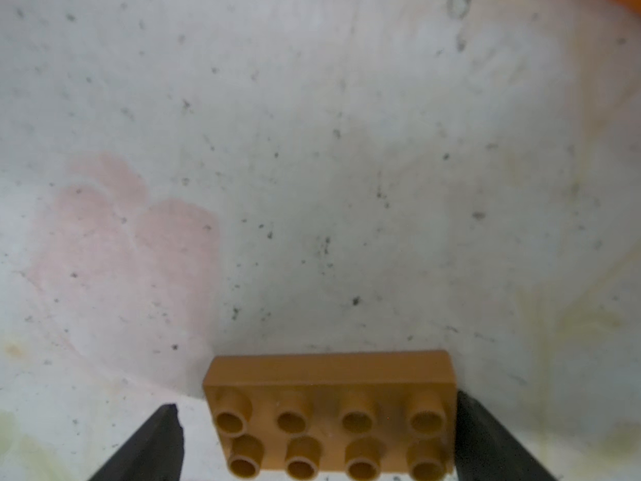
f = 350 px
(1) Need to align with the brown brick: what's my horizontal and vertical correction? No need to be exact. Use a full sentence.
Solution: For the TCP to aim directly at the brown brick, the required in-plane correction is 4 mm right and 4 mm up.
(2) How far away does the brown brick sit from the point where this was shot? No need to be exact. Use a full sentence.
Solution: The z-distance from the camera to the brown brick is 91 mm.
